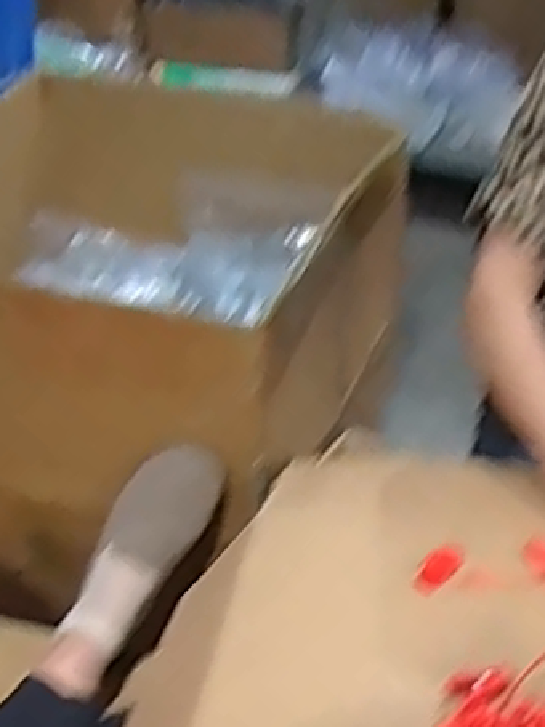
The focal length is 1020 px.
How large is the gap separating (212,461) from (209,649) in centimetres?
26.5

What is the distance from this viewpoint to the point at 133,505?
1015 mm

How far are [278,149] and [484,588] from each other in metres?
0.992

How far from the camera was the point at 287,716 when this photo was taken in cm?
68.4

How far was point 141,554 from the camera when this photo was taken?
99.6cm

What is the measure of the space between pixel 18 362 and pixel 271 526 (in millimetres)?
369

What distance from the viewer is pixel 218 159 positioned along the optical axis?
5.352 feet

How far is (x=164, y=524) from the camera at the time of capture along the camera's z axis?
999 millimetres

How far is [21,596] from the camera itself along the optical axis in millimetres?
1239

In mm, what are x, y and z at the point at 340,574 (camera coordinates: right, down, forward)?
(53, 164, 781)

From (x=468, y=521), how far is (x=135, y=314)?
1.249 ft

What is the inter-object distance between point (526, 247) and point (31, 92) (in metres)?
0.793

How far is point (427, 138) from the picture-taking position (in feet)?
7.563

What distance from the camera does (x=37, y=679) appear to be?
0.840 m

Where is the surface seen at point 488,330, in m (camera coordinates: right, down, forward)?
(0.190, -0.026, 0.916)

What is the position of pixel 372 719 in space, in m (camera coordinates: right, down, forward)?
(0.069, 0.246, 0.678)

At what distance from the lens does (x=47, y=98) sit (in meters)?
1.458
